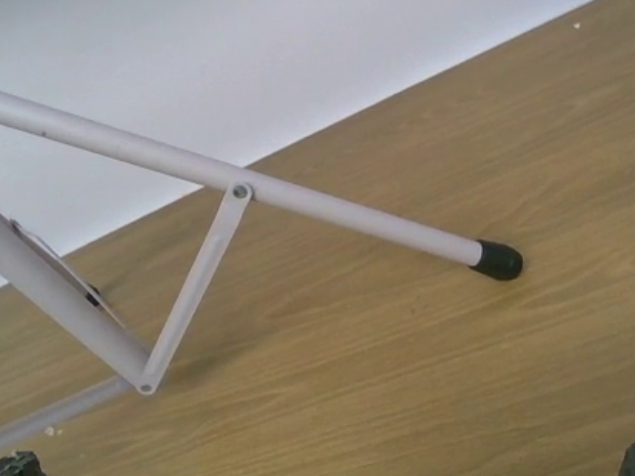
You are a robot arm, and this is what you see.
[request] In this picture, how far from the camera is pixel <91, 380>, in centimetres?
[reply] 46.2 cm
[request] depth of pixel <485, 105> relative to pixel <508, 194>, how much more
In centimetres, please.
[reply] 8.9 cm
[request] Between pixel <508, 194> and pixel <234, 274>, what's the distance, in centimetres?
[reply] 21.3 cm
